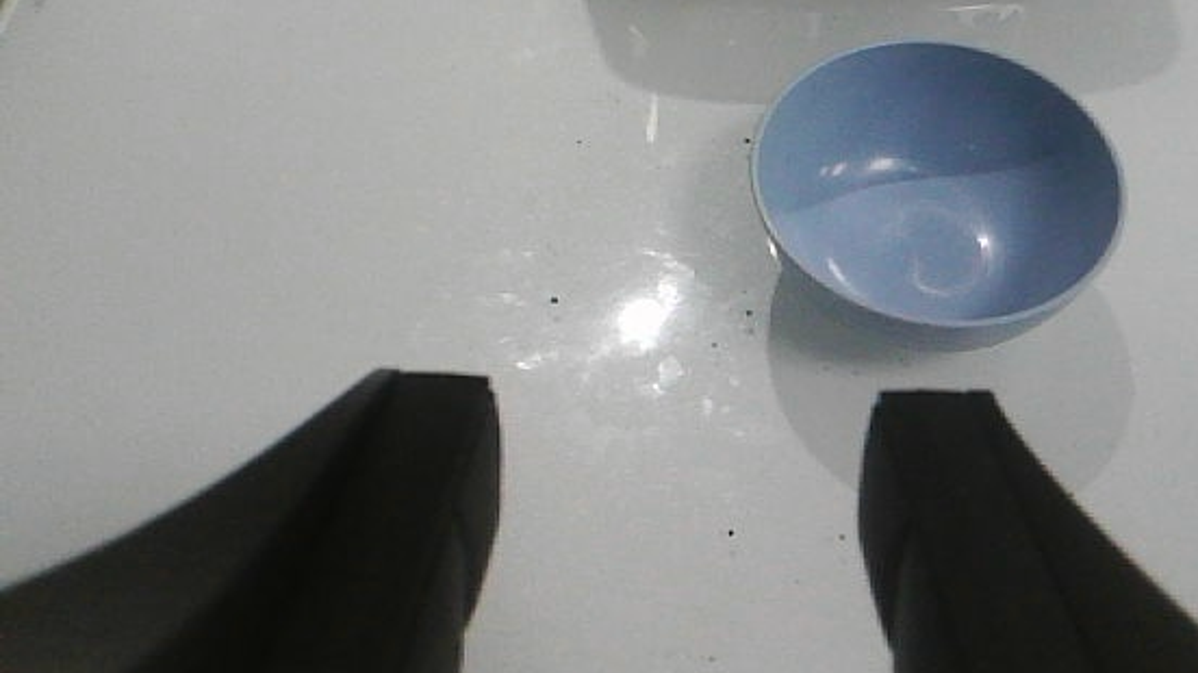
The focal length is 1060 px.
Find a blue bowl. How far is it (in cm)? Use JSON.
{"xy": [934, 181], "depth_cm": 45.0}
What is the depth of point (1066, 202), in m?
0.409
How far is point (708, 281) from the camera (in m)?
0.432
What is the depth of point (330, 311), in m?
0.428
